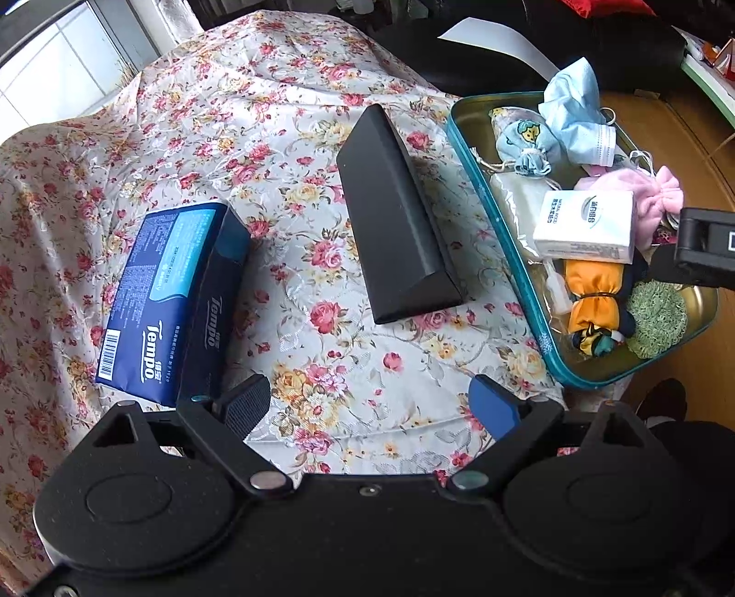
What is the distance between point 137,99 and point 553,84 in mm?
618

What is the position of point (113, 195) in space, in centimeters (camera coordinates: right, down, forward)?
(-32.8, -13.3, 33.5)

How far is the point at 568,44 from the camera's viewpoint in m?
0.625

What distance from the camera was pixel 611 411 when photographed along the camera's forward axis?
7.4 cm

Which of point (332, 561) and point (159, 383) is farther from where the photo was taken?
point (159, 383)

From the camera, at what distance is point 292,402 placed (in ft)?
0.722

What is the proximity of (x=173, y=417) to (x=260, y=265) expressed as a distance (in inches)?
7.72

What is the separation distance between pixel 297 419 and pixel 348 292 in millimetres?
96

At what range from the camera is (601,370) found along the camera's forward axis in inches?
8.01

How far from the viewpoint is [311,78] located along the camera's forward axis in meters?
0.366

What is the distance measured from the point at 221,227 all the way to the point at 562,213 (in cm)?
23.7

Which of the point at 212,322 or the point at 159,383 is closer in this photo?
the point at 159,383

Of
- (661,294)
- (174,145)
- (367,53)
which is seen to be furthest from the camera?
(367,53)

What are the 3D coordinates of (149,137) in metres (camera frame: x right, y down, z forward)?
(-0.329, -0.242, 0.395)

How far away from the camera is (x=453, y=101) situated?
314 millimetres

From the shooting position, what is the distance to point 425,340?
224 mm

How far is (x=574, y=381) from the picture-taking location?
194 mm

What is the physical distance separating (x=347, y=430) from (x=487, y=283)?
0.141m

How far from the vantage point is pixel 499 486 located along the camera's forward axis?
0.056 m

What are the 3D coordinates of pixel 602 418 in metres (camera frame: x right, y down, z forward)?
(0.063, 0.032, 0.073)

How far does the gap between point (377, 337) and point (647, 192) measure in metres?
0.235

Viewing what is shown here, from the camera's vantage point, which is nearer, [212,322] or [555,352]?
[555,352]

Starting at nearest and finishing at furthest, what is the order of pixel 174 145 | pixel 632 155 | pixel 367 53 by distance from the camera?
pixel 632 155 < pixel 174 145 < pixel 367 53
